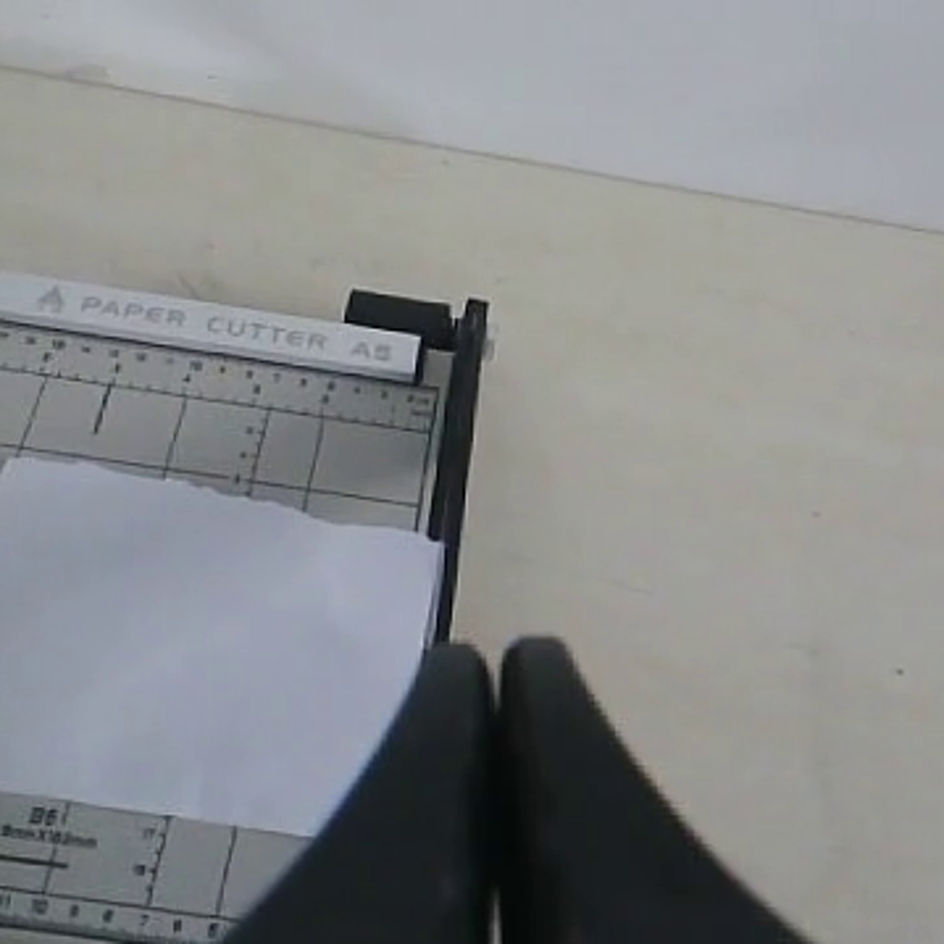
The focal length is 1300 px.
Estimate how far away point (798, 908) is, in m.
0.435
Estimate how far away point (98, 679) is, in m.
0.415
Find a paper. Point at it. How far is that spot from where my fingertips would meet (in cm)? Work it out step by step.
Where the fingertips would meet: at (489, 738), depth: about 12.1 cm
Paper: at (182, 650), depth: about 42.3 cm
Forward = object depth - fingertip depth = 42.3 - 12.1 = 30.2 cm
Right of the fingertips: about -9.9 cm
Down from the fingertips: about 5.7 cm
Distance = sqrt(forward^2 + right^2 + down^2) = sqrt(30.2^2 + (-9.9)^2 + 5.7^2) = 32.3 cm
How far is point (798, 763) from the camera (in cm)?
46.1
